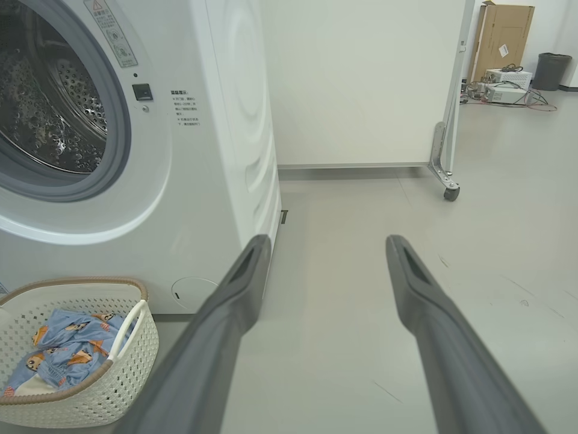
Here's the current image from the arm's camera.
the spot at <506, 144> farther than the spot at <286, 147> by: 29.0 cm
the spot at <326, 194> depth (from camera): 109.7 cm
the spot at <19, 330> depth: 57.0 cm
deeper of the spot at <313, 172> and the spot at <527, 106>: the spot at <527, 106>
